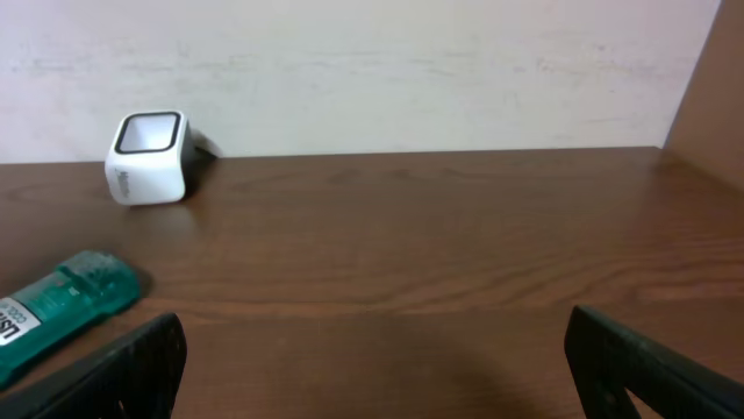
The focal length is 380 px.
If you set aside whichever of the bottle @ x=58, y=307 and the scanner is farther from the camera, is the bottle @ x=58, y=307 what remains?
yes
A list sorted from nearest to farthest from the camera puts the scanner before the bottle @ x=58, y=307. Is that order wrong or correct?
wrong
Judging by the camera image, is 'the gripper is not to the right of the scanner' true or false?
false
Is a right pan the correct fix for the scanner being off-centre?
no
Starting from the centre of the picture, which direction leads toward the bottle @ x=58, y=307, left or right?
left
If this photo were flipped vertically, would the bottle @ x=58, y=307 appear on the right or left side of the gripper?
left
